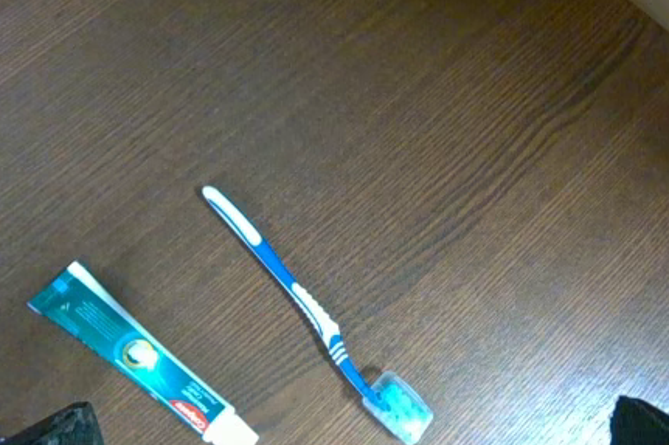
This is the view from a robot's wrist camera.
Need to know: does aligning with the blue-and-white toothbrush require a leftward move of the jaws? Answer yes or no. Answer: no
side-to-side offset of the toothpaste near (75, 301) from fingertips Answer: left by 5.9 inches
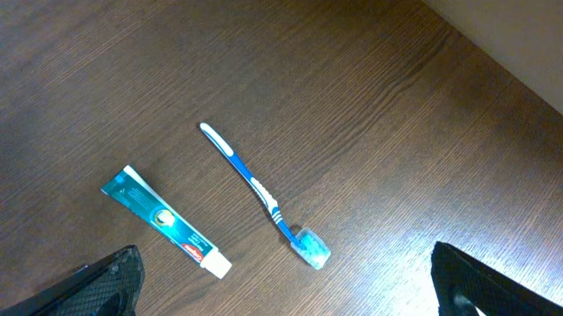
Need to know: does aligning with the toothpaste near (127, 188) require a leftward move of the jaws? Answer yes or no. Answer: yes
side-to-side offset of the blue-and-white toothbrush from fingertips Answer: right by 1.1 inches
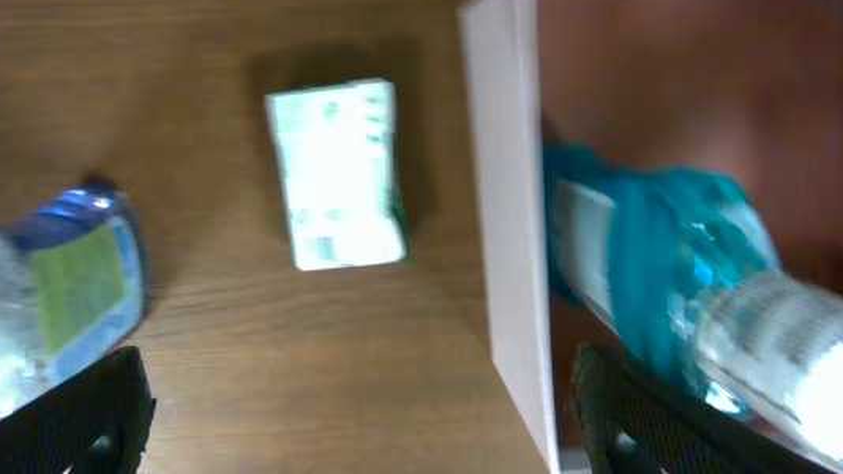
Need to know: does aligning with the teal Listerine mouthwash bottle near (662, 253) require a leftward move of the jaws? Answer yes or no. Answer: no
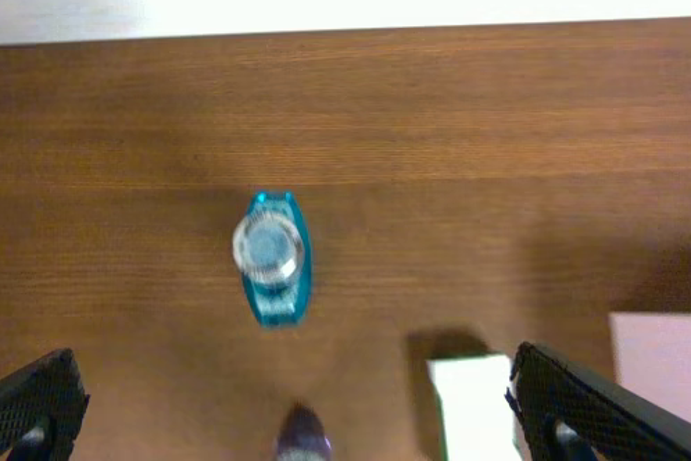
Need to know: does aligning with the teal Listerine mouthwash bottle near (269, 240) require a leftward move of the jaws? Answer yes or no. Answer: yes
